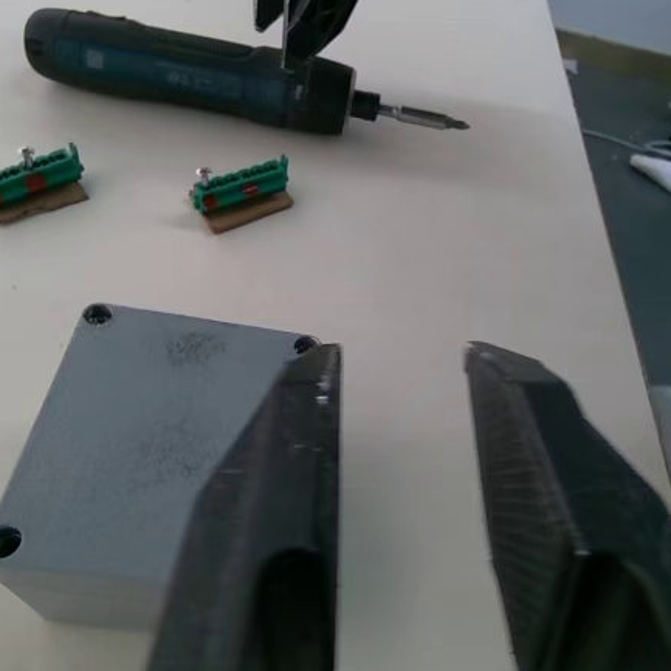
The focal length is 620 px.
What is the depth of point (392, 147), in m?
0.334
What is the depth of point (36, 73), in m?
0.329
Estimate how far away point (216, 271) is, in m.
0.260
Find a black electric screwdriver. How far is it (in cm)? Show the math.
Position in the image: (90, 51)
Endpoints: (239, 115), (251, 48)
Span in the image = √((251 - 239)² + (115 - 48)²) = 68 px
Real span ≈ 3.2 cm
Depth = focal length · real span / span in the image = 620 · 3.2 / 68 = 29.2 cm
